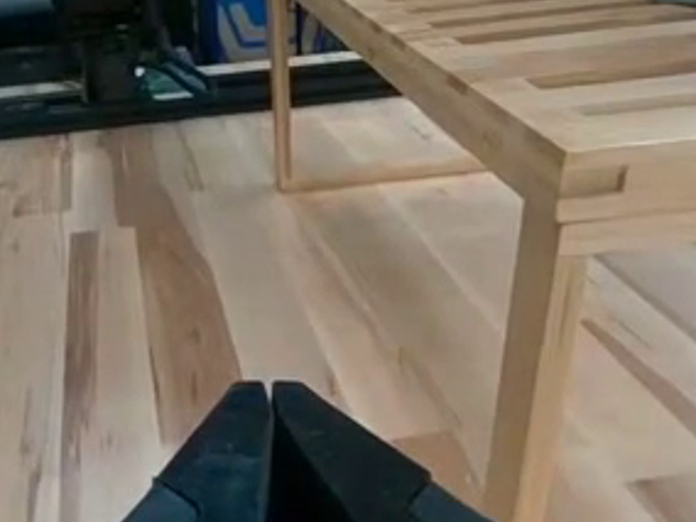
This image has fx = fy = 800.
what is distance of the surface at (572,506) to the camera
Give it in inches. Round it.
13 inches
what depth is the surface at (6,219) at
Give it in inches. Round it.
21 inches
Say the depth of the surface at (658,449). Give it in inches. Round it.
14 inches
